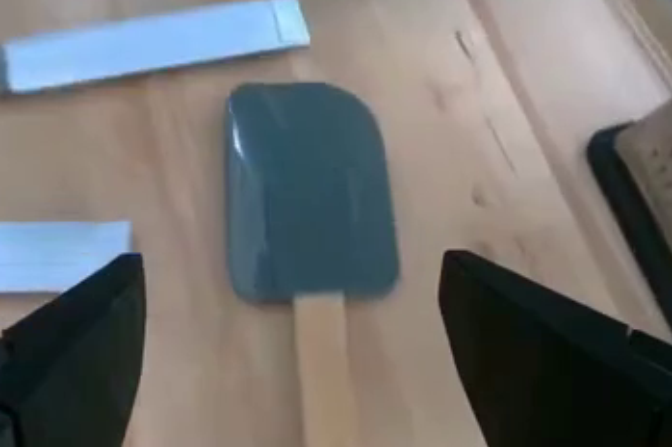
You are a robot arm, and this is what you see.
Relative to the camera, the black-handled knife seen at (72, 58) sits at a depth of 25.7 cm.
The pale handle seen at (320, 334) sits 11.9 cm from the gripper's fingertips.
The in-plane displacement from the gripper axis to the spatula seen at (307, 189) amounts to 1.2 cm to the right and 3.5 cm down.
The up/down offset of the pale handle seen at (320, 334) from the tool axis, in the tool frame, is 7.7 cm down.
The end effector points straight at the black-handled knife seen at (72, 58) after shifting 8.3 cm to the left and 0.7 cm up.
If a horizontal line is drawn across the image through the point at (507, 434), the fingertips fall above it.
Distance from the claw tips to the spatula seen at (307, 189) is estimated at 12.7 cm.
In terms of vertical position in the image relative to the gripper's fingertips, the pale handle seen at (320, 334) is further down.
